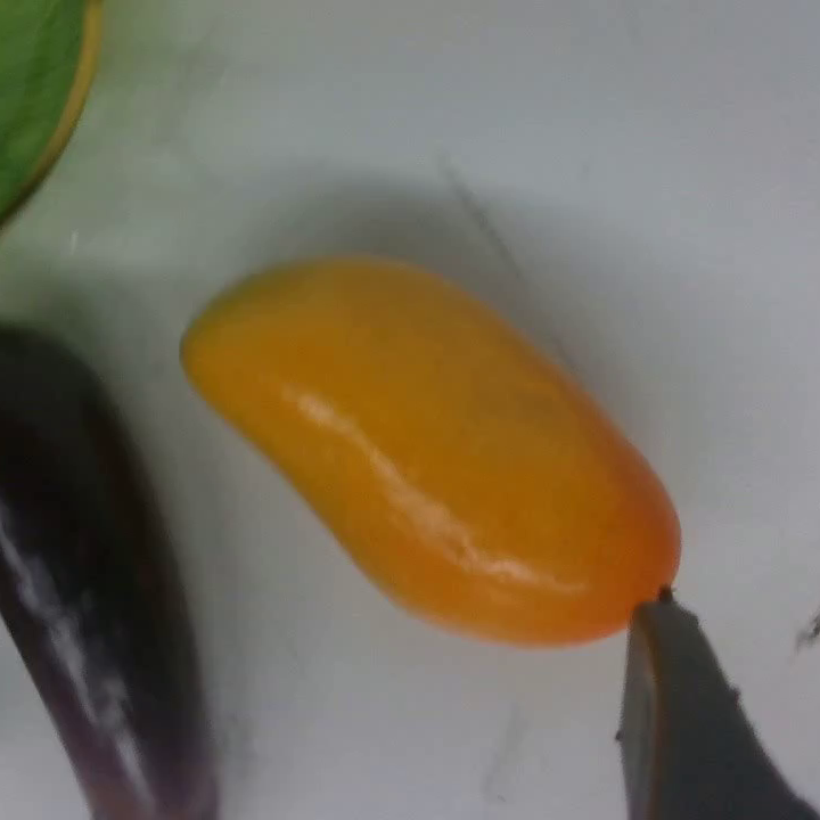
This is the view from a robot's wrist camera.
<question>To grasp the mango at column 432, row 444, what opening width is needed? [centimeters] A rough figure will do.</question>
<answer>Around 6 cm.</answer>
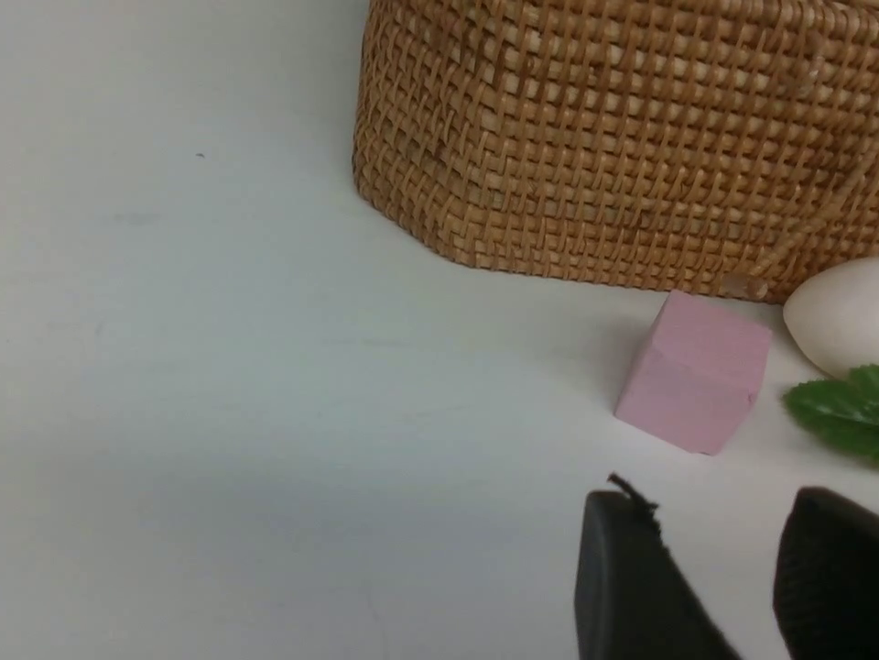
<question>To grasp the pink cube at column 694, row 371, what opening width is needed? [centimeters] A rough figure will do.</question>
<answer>Around 3 cm.</answer>
